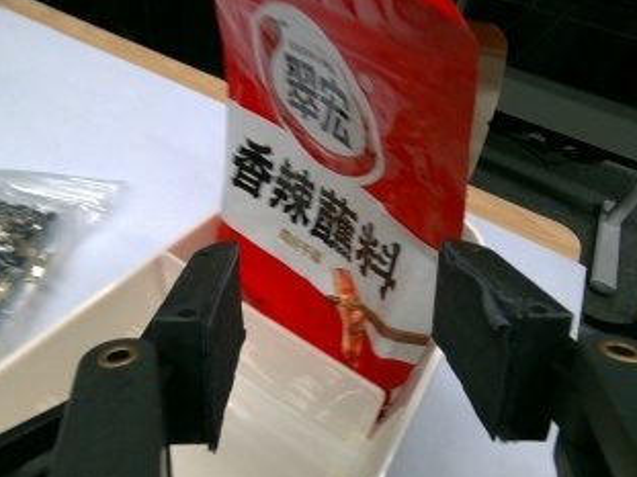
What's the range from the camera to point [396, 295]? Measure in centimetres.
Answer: Its depth is about 16.8 cm.
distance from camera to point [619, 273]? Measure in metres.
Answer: Roughly 1.459 m.
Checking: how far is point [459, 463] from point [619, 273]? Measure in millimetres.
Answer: 1512 mm
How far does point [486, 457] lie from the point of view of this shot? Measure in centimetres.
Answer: Estimated at 24.1 cm.
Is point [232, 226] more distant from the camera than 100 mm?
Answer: Yep
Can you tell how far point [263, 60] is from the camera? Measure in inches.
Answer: The camera is 7.0 in from point [263, 60].
